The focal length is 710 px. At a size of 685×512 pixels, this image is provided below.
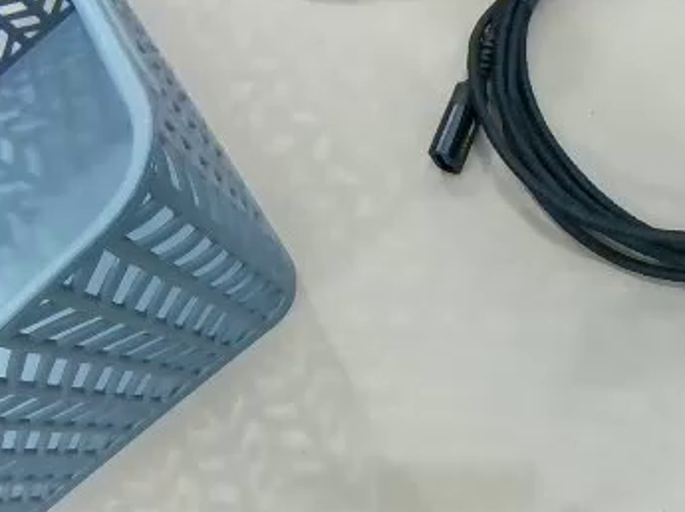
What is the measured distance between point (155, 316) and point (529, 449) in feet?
0.423

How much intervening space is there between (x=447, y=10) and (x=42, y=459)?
0.228 metres

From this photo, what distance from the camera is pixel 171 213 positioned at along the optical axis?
16.6 centimetres

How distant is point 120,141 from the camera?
30.4 cm

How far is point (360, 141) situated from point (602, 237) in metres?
0.099

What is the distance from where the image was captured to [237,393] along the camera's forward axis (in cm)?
26.2

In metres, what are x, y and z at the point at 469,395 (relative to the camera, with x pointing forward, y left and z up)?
(0.239, -0.043, -0.048)

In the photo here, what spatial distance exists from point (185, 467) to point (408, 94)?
0.544 feet

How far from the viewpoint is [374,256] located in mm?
261

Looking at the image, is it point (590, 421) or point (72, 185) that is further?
point (72, 185)

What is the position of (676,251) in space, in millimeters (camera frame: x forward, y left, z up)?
(219, -109, 4)

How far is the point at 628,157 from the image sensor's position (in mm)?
245

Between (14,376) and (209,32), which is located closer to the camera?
(14,376)

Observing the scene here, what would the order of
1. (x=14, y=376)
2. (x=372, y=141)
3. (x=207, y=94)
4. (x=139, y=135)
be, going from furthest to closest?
(x=207, y=94)
(x=372, y=141)
(x=14, y=376)
(x=139, y=135)

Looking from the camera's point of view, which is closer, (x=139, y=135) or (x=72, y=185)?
(x=139, y=135)

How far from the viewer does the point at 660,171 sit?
0.241 meters

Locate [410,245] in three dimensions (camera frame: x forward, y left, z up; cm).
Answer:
(25.9, -2.4, 0.4)

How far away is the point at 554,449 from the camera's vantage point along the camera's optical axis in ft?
0.743

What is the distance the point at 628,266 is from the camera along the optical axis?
0.231m

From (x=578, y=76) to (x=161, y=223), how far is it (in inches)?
6.76

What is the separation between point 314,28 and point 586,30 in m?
0.111

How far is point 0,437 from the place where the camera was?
0.636ft

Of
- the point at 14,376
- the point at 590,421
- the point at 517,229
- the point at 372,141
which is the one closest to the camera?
the point at 14,376
